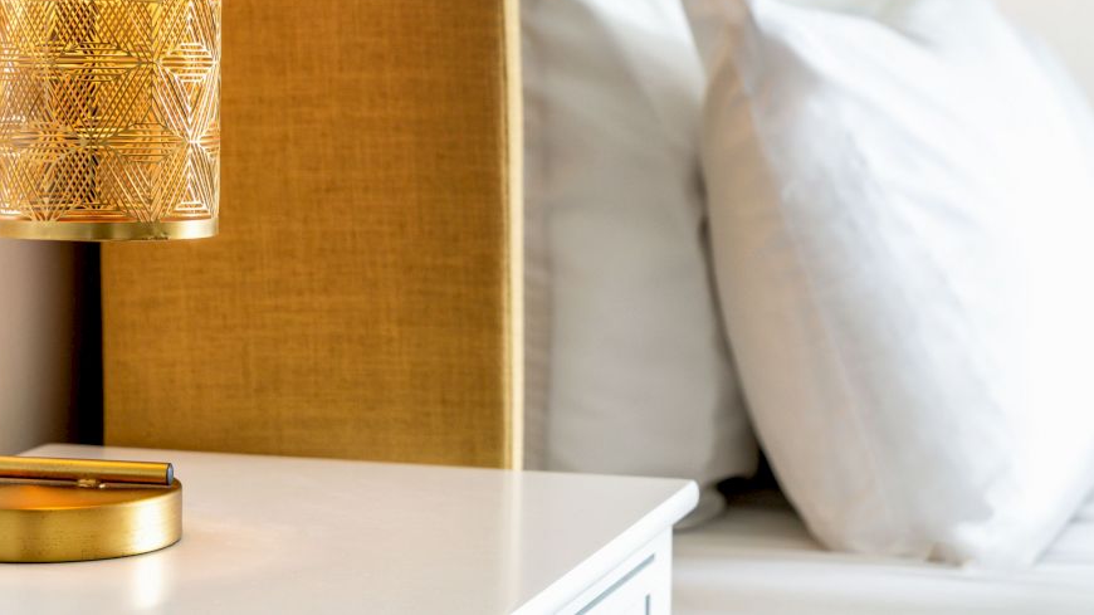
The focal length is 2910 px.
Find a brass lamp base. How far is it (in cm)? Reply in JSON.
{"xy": [24, 518], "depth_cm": 146.5}
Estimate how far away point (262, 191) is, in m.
1.784
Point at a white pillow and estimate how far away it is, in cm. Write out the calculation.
Position in the image: (912, 267)
Endpoints: (821, 13), (1020, 561)
Size in pixels = sqrt((1020 - 821)**2 + (561 - 13)**2) = 583 px
Real size ~ 40.5 cm
Distance = focal length * real size / size in pixels = 2910 * 40.5 / 583 = 202.2 cm
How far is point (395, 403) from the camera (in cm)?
176.5
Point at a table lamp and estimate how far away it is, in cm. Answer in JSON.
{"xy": [68, 49], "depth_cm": 145.9}
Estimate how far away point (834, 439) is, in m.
1.975
